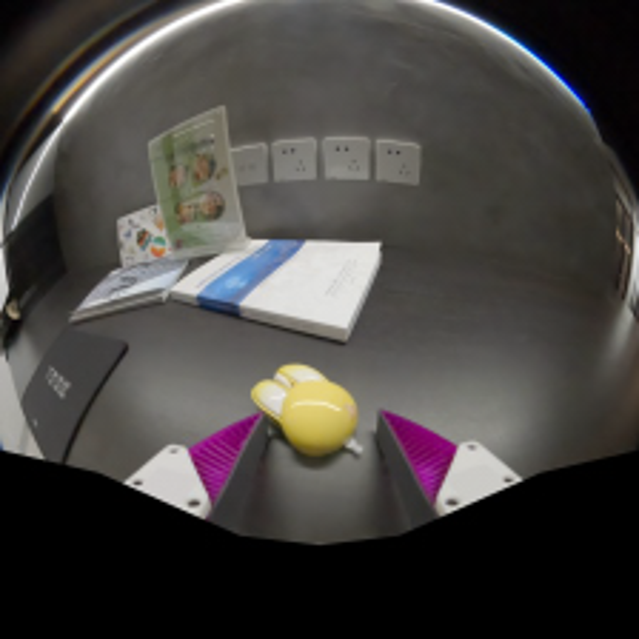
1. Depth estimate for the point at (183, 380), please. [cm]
23.5 centimetres
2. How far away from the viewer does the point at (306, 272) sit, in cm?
36.8 centimetres
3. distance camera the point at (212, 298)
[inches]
12.8 inches
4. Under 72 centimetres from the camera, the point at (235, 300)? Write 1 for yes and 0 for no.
1
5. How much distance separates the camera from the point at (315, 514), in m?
0.133 metres
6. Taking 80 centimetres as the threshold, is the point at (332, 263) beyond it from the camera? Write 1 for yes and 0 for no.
0
